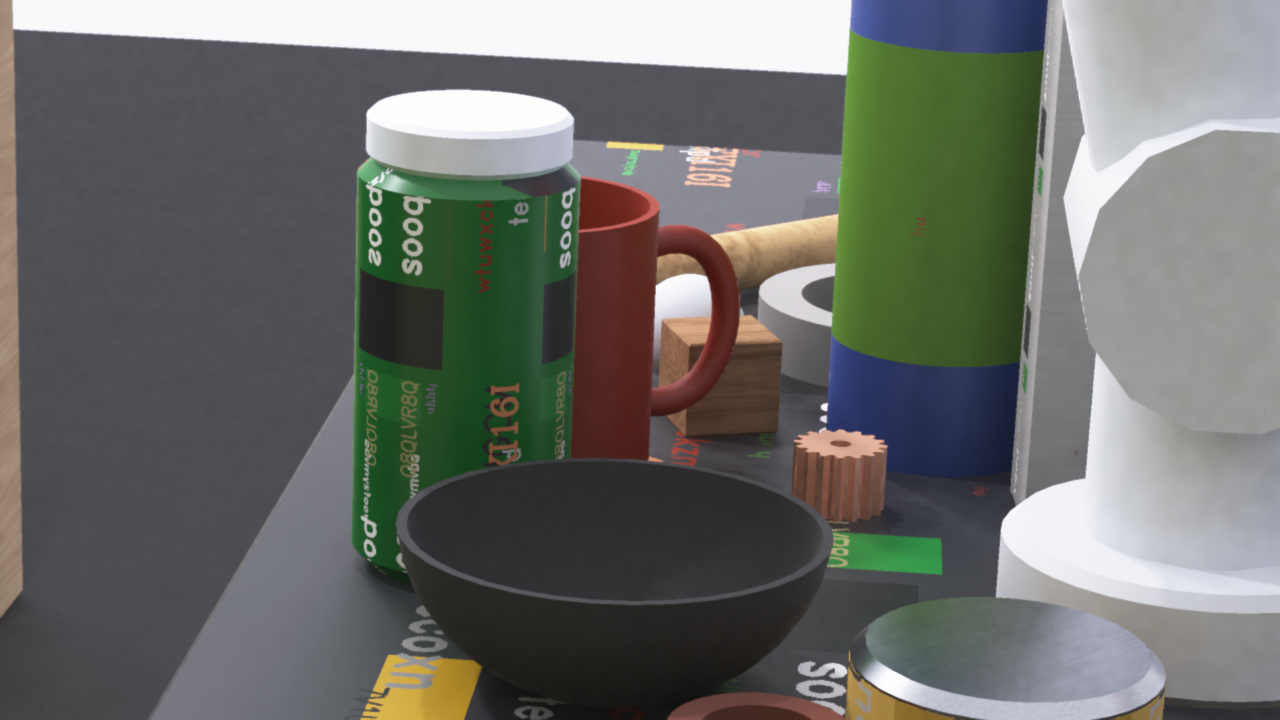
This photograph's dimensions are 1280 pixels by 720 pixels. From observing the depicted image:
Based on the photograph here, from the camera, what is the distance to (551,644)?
0.854 meters

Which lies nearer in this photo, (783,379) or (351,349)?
(783,379)

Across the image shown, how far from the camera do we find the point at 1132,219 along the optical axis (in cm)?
87.6

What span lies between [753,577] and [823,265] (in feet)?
1.187

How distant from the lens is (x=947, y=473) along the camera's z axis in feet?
3.615

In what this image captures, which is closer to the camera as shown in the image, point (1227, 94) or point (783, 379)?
point (1227, 94)

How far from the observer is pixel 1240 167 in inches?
34.23

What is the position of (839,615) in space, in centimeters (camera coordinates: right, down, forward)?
(6.1, 7.8, 96.8)

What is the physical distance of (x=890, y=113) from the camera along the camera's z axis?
42.32 inches

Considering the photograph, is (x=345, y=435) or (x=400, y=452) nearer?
(x=400, y=452)

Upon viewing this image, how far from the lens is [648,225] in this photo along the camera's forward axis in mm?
1038

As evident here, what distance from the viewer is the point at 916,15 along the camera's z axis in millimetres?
1061

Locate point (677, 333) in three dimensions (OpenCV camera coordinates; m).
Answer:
(0.014, -0.010, 1.138)

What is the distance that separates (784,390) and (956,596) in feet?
0.723

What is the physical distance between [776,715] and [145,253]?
3451mm

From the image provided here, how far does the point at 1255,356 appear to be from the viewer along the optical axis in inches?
34.80

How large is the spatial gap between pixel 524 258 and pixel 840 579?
0.491 feet
